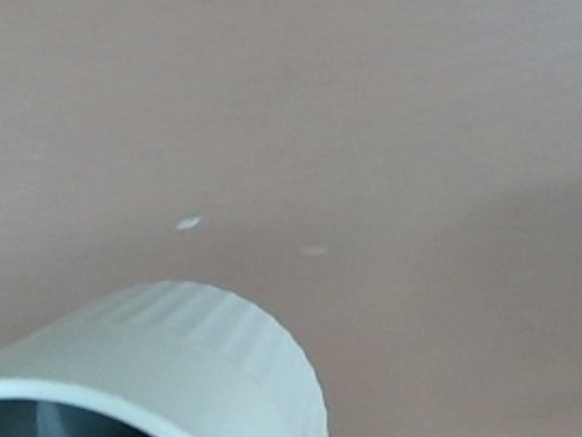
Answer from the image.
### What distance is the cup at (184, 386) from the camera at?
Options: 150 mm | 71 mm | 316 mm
150 mm

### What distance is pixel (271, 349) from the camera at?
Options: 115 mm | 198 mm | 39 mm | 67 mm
198 mm

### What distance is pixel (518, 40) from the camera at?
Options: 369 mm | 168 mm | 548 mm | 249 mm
369 mm

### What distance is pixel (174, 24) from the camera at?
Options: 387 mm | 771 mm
387 mm

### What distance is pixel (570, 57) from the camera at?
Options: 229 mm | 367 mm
367 mm

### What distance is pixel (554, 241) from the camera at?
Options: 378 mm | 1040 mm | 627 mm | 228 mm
378 mm

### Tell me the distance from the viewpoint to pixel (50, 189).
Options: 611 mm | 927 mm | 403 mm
403 mm

